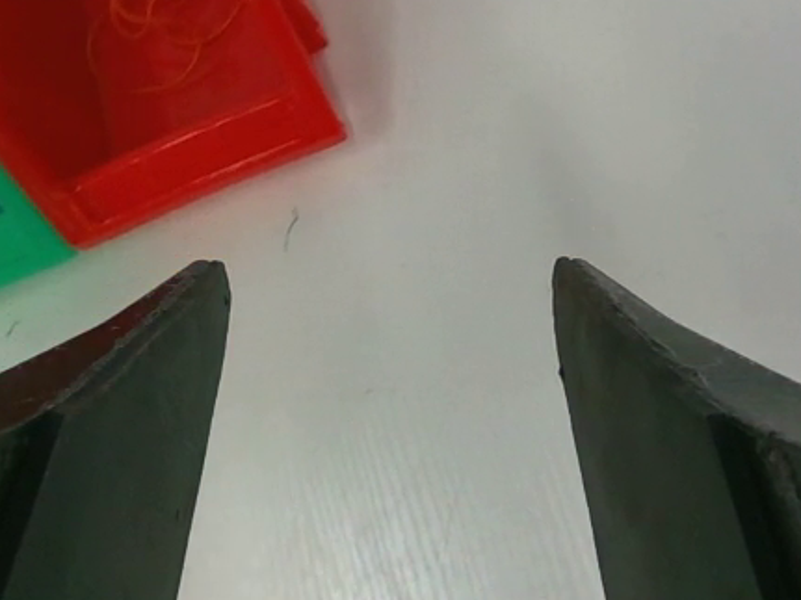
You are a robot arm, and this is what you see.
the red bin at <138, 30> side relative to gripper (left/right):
left
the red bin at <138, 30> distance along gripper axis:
207mm
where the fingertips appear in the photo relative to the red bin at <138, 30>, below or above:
below
